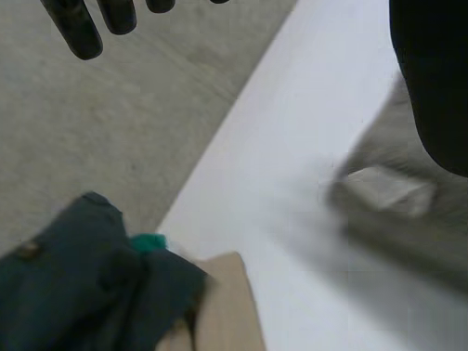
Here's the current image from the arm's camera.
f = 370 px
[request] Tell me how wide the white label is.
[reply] around 1.2 inches
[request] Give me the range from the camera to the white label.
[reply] around 9.8 inches
